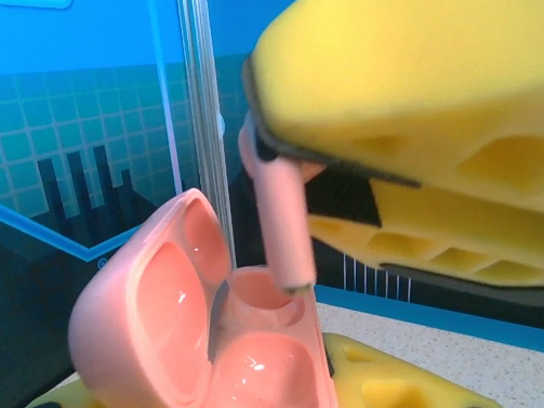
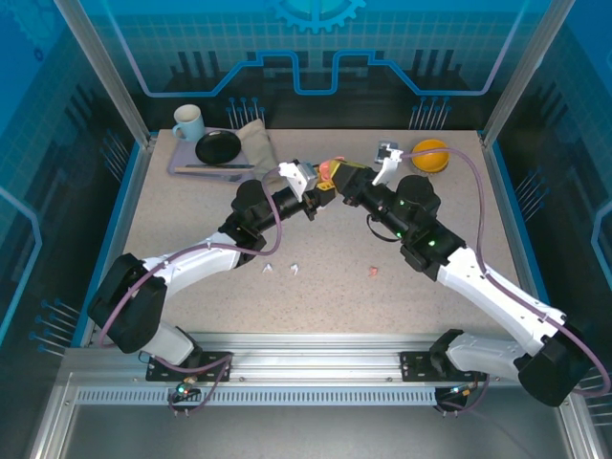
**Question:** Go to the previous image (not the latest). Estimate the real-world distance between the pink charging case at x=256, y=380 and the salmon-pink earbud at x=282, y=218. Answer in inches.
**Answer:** 1.1 inches

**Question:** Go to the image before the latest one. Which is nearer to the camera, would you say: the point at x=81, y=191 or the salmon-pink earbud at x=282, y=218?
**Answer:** The salmon-pink earbud at x=282, y=218

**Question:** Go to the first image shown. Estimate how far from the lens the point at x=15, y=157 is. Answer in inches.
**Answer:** 19.4 inches

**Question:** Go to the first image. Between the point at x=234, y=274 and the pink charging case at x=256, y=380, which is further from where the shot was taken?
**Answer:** The point at x=234, y=274

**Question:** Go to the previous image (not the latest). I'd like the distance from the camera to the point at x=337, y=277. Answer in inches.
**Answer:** 29.7 inches

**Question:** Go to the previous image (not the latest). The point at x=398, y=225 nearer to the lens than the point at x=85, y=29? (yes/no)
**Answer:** Yes

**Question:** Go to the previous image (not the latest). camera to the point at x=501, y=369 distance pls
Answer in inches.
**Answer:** 20.8 inches

